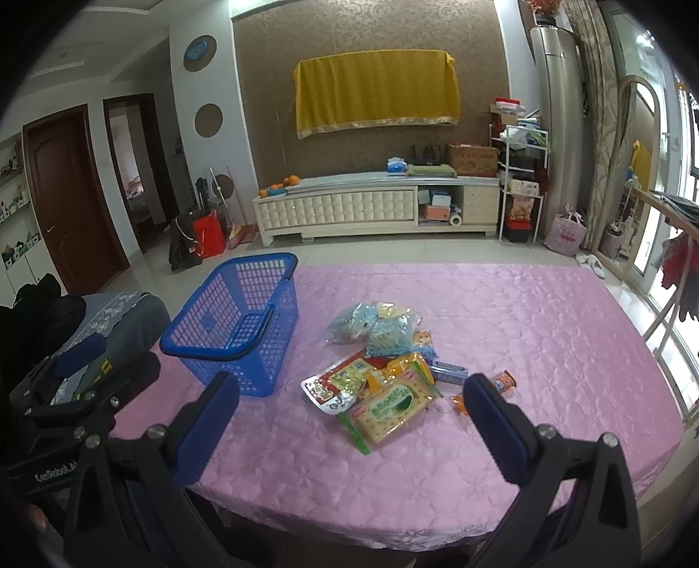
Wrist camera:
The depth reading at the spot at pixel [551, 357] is 0.36 meters.
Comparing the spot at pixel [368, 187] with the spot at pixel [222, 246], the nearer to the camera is the spot at pixel [368, 187].
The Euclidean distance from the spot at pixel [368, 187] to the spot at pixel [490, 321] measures 1.32 meters.
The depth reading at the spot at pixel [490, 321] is 0.46 meters.
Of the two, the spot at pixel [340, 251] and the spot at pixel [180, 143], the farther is the spot at pixel [180, 143].
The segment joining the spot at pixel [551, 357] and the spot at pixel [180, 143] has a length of 3.57 meters.
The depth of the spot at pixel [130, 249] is 2.06 meters.
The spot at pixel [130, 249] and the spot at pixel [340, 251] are 2.32 meters apart.
